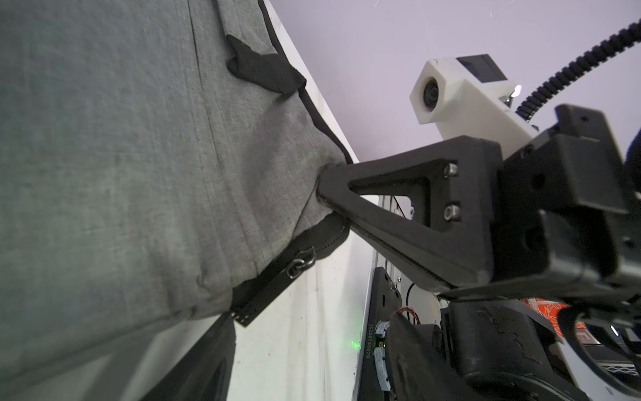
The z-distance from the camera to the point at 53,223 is 2.4 inches.
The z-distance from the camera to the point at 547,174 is 3.0 inches.
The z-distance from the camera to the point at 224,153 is 4.6 inches.
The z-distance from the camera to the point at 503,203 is 3.6 inches.
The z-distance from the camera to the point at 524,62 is 12.9 inches.
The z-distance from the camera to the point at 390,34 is 13.7 inches.
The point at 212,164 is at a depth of 4.3 inches.
